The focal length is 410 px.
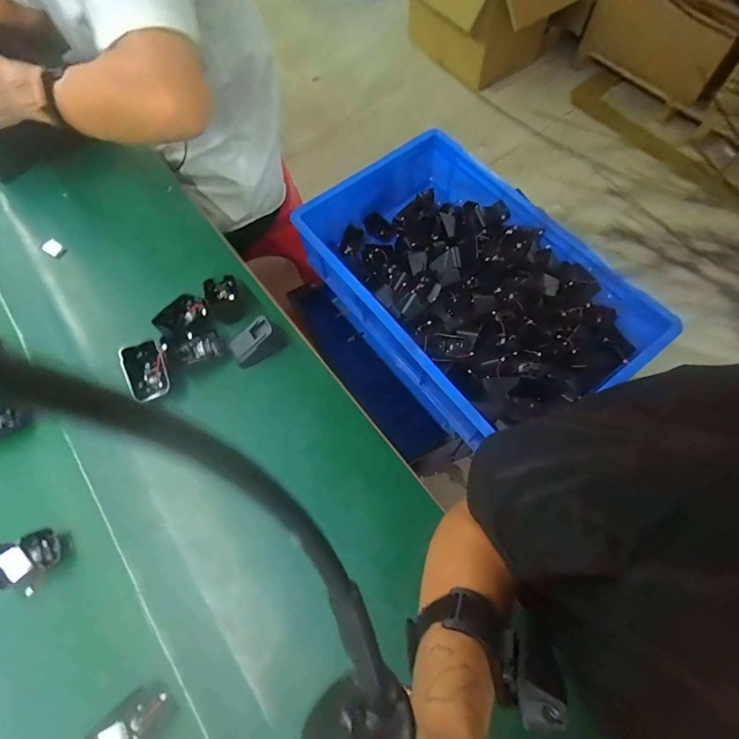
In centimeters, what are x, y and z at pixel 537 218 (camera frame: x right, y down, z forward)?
(33.5, -30.0, 81.3)

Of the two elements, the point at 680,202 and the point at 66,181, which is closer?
the point at 66,181

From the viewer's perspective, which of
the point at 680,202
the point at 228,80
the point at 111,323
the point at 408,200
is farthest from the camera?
the point at 680,202

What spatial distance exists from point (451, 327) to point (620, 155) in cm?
115.1

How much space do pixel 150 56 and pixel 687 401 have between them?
59.8 centimetres

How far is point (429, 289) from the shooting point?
2.476 feet

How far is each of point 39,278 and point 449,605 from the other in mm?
758

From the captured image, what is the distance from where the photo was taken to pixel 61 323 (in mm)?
681

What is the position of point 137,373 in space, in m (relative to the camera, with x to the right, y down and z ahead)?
(-0.283, 0.005, 0.499)

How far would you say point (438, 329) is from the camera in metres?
0.703

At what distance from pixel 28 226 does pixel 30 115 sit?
0.640 ft

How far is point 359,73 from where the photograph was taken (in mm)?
1677

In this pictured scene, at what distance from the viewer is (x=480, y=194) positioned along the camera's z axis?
0.869m

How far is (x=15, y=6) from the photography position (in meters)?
0.713

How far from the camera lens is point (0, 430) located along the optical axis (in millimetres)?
496

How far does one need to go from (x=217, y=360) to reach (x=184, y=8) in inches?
16.85

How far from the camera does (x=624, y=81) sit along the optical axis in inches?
68.91

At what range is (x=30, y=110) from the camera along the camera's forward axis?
51.0 cm

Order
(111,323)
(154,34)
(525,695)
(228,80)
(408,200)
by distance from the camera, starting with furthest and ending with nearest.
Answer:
1. (408,200)
2. (111,323)
3. (228,80)
4. (154,34)
5. (525,695)

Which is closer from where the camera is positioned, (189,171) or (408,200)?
(189,171)

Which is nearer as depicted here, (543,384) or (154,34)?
(154,34)

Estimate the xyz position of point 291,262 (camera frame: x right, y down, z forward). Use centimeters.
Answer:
(-20.5, -28.1, 106.9)

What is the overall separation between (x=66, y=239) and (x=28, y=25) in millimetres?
418
